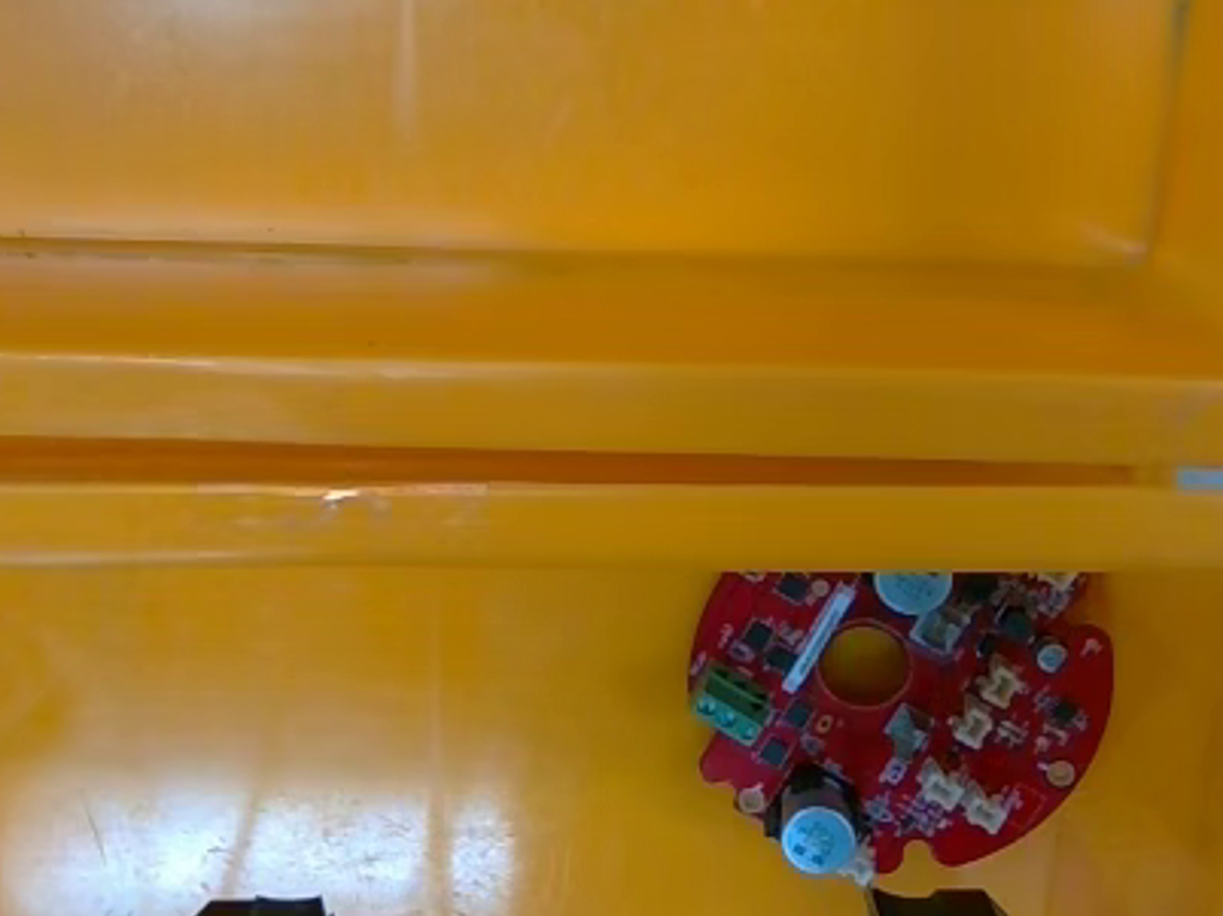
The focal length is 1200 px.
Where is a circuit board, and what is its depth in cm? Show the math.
Location: (984, 713)
Opposite edges: (710, 724), (1105, 724)
Apparent size = 1105 - 710 = 395 px
Actual size ≈ 8.6 cm
Distance from the camera = focal length · actual size / apparent size = 1200 · 8.6 / 395 = 26.1 cm
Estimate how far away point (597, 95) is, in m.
0.237
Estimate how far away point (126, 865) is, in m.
0.287
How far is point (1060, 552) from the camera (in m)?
0.194
